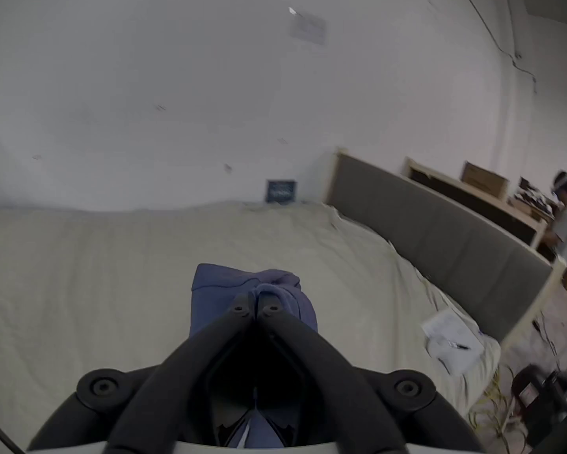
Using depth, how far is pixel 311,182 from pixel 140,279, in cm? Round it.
About 104 cm, straight-line.
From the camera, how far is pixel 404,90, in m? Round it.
Estimated at 1.29 m.
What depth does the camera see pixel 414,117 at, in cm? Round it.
The camera is 147 cm from pixel 414,117.
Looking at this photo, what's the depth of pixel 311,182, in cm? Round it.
Approximately 130 cm.
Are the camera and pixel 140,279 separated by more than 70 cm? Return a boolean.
False
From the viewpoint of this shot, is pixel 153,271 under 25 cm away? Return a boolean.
False
